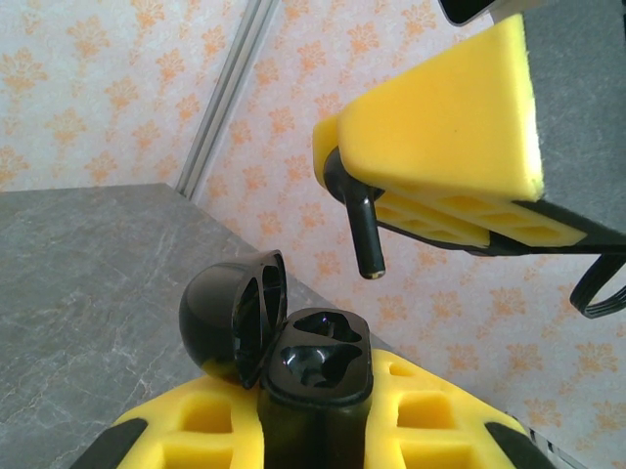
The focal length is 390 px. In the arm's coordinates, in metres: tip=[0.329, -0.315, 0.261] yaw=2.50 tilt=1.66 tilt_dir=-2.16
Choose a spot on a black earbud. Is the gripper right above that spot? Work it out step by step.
Black earbud: at (360, 224)
Where the gripper would land: (313, 377)
Offset right in the image: about -0.007 m, ignoring height (the point only appears right of the landing spot because of the viewpoint)
Offset up in the image: about 0.005 m
Image right, in the arm's axes = (cos(yaw), sin(yaw)) = (cos(2.50), sin(2.50)) = (-0.801, 0.598)
Image up, in the arm's axes = (-sin(yaw), cos(yaw)) = (-0.598, -0.801)
Move = offset right * image right + offset up * image up = -0.007 * (-0.801, 0.598) + 0.005 * (-0.598, -0.801) = (0.003, -0.008) m
Target = tip + move = (0.329, -0.315) + (0.003, -0.008) = (0.332, -0.323) m
Length of the move = sqrt(0.003^2 + (-0.008)^2) = 0.009 m
Lined up (within 0.02 m)? 0.009 < 0.02, so yes
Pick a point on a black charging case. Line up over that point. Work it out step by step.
Black charging case: at (315, 369)
Where the gripper would land: (313, 377)
Offset right in the image: about -0.004 m
Offset up in the image: about -0.011 m, ignoring height (the point only appears above the landing spot because of the viewpoint)
Image right, in the arm's axes = (cos(yaw), sin(yaw)) = (cos(2.50), sin(2.50)) = (-0.801, 0.598)
Image up, in the arm's axes = (-sin(yaw), cos(yaw)) = (-0.598, -0.801)
Move = offset right * image right + offset up * image up = -0.004 * (-0.801, 0.598) + (-0.011) * (-0.598, -0.801) = (0.010, 0.006) m
Target = tip + move = (0.329, -0.315) + (0.010, 0.006) = (0.339, -0.309) m
Length of the move = sqrt(0.010^2 + 0.006^2) = 0.012 m
Lined up before moving (within 0.02 m)? 0.012 < 0.02, so yes
